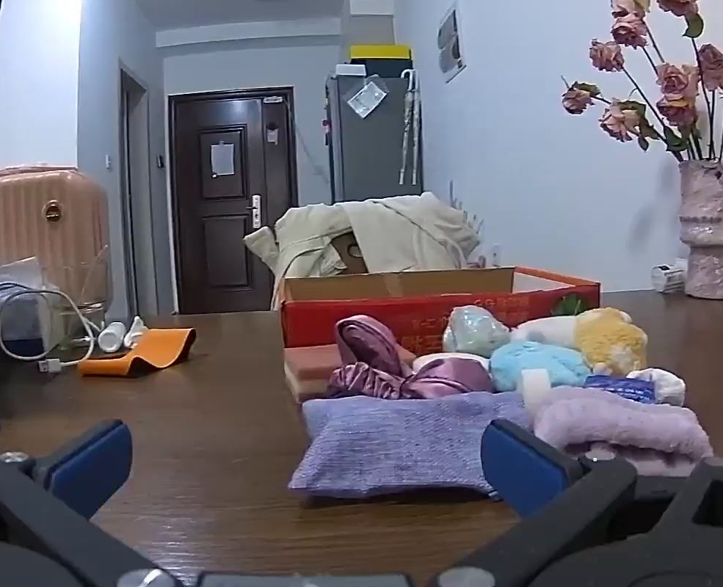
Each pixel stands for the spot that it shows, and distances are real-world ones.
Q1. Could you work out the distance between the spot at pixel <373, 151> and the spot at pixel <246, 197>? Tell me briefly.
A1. About 6.5 feet apart.

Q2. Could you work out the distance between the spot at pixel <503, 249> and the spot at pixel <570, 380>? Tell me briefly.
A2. About 5.9 feet apart.

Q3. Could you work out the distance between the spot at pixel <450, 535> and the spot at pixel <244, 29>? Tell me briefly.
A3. About 16.4 feet apart.

